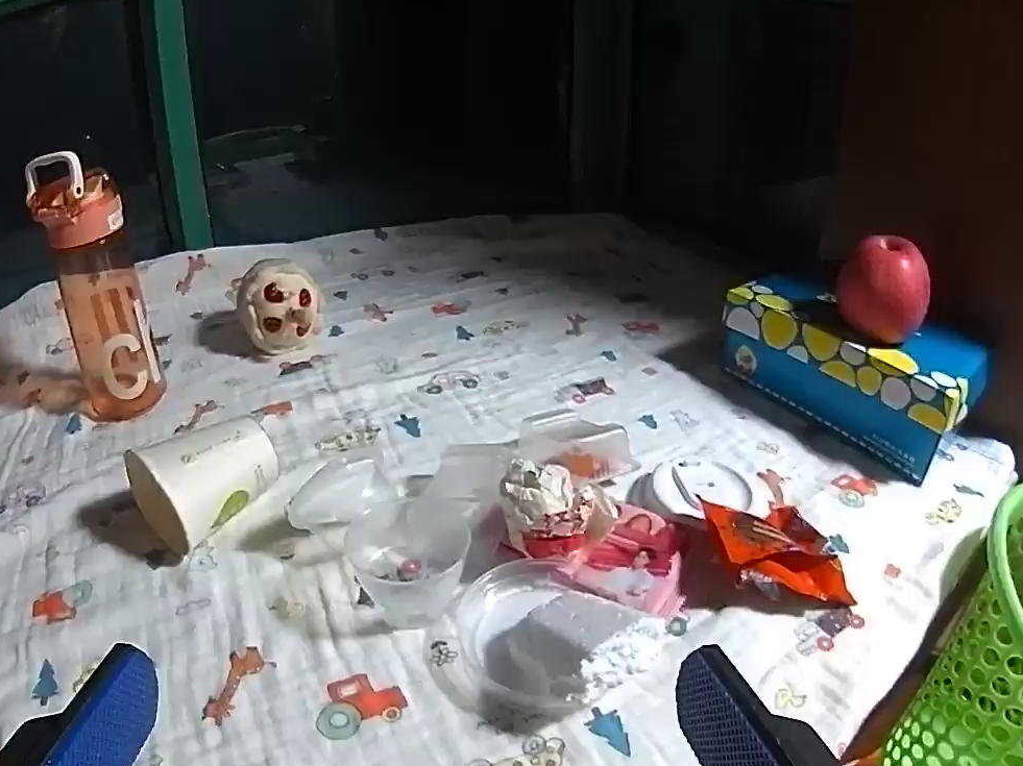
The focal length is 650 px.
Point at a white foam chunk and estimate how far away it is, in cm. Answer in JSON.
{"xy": [583, 644], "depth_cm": 26.7}
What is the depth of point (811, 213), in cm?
65.0
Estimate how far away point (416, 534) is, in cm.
38.7
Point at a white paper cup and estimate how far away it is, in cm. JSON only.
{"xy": [190, 485], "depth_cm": 36.6}
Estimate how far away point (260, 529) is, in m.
0.406
